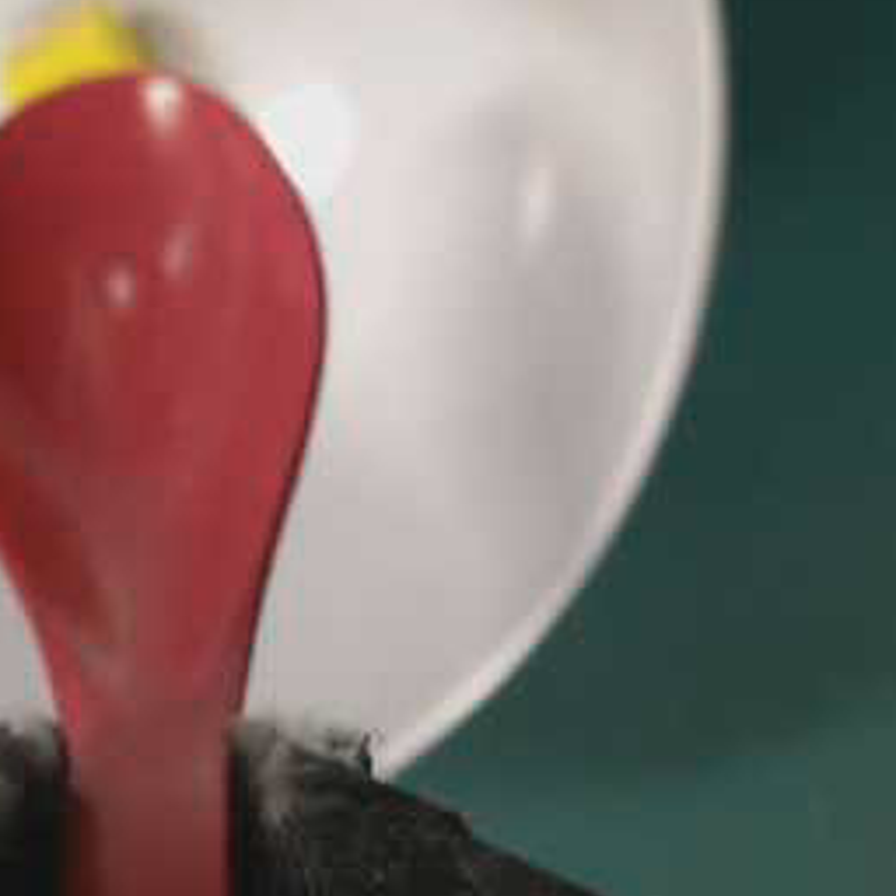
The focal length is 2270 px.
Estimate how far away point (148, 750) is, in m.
0.162
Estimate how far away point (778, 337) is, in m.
0.268
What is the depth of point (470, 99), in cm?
24.7
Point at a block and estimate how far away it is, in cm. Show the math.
Location: (68, 47)
Endpoints: (4, 67), (143, 29)
Apparent size = √((143 - 4)² + (67 - 29)²) = 144 px
Real size ≈ 1.7 cm
Distance from the camera = focal length × real size / apparent size = 2270 × 1.7 / 144 = 26.8 cm
